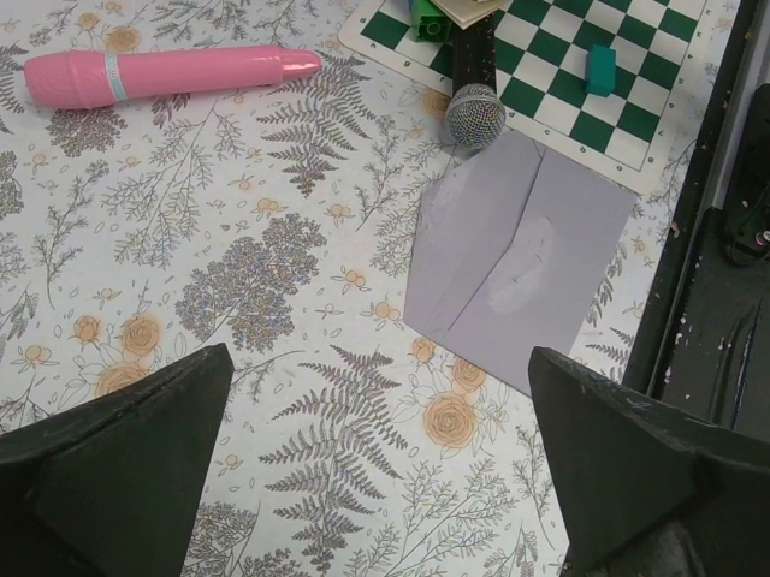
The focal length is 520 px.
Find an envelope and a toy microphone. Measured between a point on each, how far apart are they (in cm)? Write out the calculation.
Envelope: at (523, 215), depth ~ 45.0 cm
Toy microphone: at (77, 78), depth ~ 40.6 cm
Gap in the image plane ~ 37.9 cm
Depth gap = 45.0 - 40.6 = 4.4 cm
Distance = sqrt(gap in the image plane**2 + depth gap**2) = sqrt(37.9**2 + 4.4**2) = 38.2 cm
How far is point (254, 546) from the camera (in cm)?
34.5
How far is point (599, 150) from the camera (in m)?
0.483
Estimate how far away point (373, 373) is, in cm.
39.2
